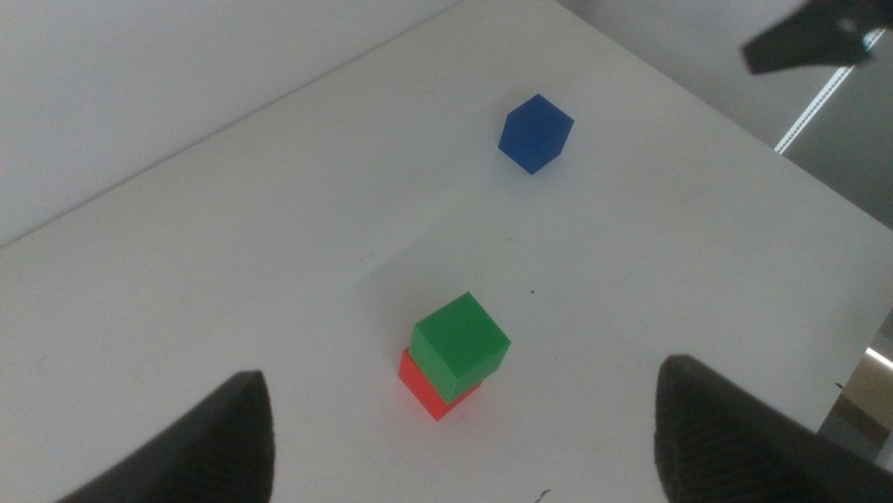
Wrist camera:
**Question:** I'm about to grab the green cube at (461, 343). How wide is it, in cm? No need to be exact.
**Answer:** 7 cm

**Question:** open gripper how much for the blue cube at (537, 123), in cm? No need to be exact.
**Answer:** 7 cm

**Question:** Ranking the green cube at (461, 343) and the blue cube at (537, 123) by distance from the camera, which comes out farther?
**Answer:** The blue cube

